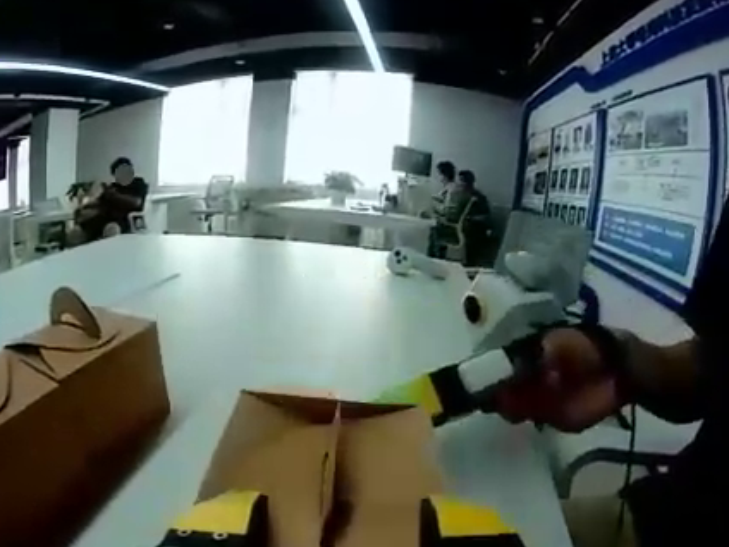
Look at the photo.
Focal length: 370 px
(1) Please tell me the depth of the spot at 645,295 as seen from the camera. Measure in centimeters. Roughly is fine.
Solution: About 133 cm.
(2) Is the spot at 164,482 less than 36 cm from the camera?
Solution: Yep.
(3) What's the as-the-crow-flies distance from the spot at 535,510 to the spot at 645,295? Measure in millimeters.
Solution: About 1658 mm.
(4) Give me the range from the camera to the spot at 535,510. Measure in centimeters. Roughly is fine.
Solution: About 19 cm.
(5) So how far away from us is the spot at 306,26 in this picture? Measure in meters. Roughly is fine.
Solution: About 3.27 m.
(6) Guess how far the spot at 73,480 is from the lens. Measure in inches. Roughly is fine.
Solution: About 6 in.
